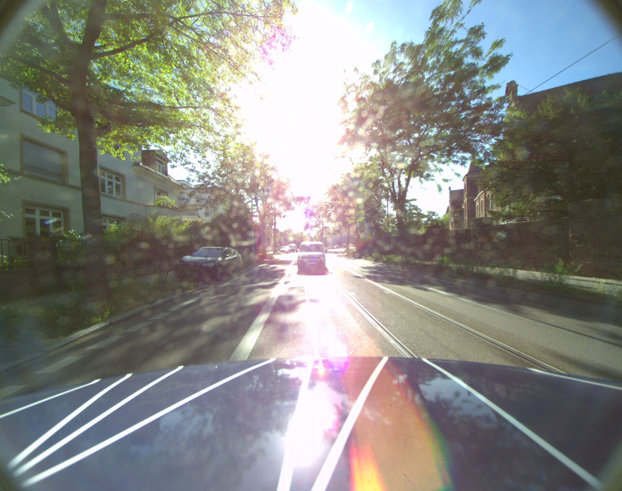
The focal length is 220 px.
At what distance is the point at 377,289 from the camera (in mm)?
8112

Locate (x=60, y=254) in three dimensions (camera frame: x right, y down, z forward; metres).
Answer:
(-8.72, 0.21, 7.58)

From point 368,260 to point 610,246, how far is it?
1543cm

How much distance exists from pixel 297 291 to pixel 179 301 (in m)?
3.89

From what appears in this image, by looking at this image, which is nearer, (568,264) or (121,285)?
(121,285)

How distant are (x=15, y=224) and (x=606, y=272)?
24050mm

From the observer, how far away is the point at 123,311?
5.32m

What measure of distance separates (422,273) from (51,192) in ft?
67.3

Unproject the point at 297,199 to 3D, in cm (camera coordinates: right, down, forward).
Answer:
(-266, -869, 3881)

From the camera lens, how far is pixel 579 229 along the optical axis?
8079 millimetres

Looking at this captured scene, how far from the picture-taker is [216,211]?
3316cm

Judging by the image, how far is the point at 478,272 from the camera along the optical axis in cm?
871

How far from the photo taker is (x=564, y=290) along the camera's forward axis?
6106 millimetres

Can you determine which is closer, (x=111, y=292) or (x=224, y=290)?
(x=111, y=292)

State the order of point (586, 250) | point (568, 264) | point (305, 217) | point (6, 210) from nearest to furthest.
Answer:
1. point (586, 250)
2. point (568, 264)
3. point (6, 210)
4. point (305, 217)

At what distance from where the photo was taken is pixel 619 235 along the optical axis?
7121 millimetres

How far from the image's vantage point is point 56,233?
1209cm

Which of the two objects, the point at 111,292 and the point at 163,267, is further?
the point at 163,267

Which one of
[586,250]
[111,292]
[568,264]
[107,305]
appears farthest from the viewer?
[568,264]

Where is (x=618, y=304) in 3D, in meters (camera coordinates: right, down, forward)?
(7.07, 1.30, 5.04)

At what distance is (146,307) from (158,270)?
7.81 m

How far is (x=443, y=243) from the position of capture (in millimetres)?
16046

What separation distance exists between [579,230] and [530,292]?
4124 mm
